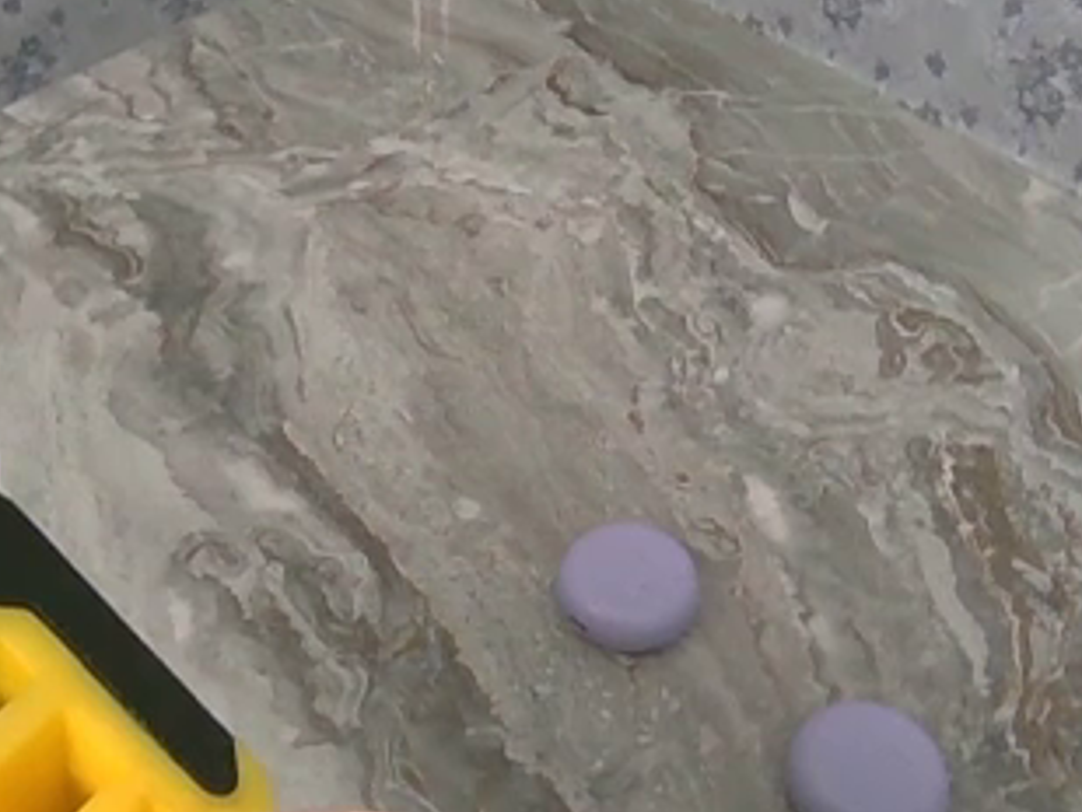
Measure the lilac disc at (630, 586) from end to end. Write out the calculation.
True size ≈ 4.8 cm
Opposite edges: (582, 538), (679, 635)
Size in the image = sqrt((679 - 582)^2 + (635 - 538)^2) = 137 px
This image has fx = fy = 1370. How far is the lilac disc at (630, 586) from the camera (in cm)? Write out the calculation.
Depth = focal length * true size / size in the image = 1370 * 4.8 / 137 = 48.0 cm
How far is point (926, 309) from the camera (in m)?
0.59
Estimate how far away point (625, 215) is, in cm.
64.4
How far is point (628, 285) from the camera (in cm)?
61.1
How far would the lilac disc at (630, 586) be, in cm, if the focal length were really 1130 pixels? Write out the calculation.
Depth = focal length * true size / size in the image = 1130 * 4.8 / 137 = 39.6 cm
